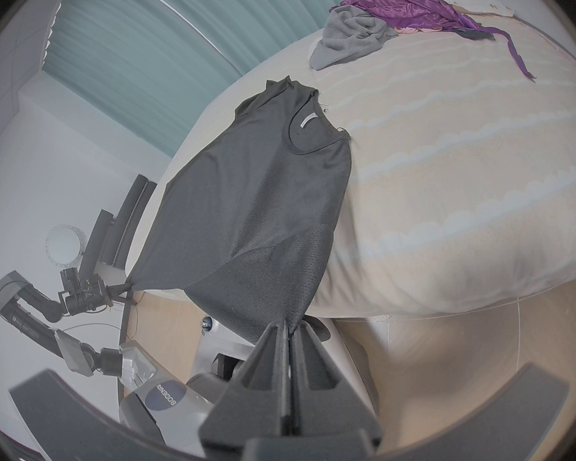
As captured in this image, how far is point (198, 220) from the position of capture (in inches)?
11.96

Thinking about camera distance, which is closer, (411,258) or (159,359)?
(411,258)

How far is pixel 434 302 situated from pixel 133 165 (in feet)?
9.145

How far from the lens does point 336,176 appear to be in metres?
0.167

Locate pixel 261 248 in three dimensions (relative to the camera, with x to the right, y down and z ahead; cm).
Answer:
(-2.5, 1.7, 16.6)

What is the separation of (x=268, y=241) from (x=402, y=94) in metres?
0.258

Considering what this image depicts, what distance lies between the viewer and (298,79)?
1.181ft

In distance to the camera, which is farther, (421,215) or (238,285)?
(238,285)

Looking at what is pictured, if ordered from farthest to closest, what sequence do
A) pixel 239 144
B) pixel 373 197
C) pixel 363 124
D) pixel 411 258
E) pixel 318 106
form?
pixel 239 144 → pixel 318 106 → pixel 363 124 → pixel 373 197 → pixel 411 258

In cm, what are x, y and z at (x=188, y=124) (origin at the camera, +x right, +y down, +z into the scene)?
(-119.4, -128.6, 173.5)

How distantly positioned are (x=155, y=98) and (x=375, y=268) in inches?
97.30

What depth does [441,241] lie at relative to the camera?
104 mm

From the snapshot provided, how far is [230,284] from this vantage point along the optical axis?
16.3cm

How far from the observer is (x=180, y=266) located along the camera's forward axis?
282 mm

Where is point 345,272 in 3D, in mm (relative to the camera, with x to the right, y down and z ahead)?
(49, 36, 144)

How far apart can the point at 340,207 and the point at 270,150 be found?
0.156 m

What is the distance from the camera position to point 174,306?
3.474 ft

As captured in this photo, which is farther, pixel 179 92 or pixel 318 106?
pixel 179 92

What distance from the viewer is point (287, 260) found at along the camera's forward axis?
0.133m

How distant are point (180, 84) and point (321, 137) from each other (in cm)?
207.9

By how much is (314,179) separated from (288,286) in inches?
4.52

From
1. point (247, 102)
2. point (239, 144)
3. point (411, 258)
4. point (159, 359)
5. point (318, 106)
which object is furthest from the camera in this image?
point (159, 359)

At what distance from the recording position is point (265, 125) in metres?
0.301
